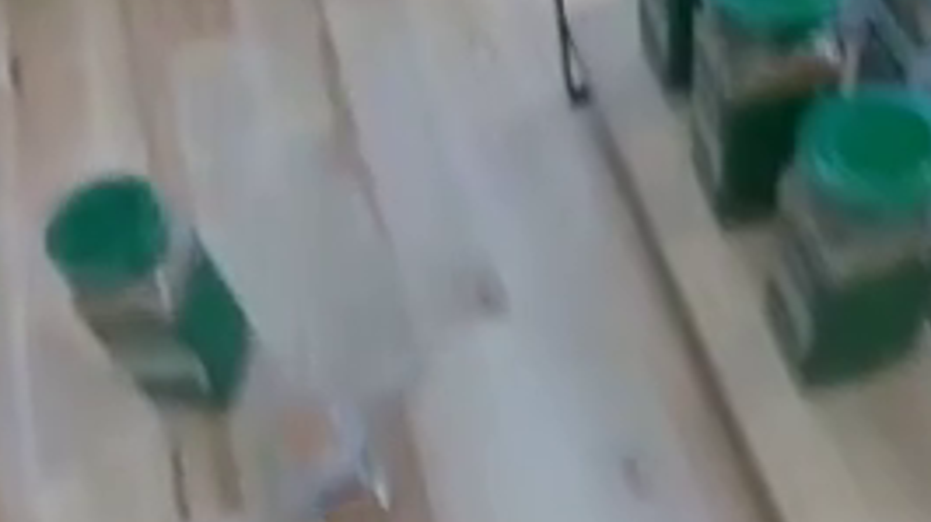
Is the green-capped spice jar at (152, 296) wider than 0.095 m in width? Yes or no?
No.
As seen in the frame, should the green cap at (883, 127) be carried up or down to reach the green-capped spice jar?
down
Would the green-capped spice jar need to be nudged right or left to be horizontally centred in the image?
right
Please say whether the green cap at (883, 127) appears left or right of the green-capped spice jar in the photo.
right
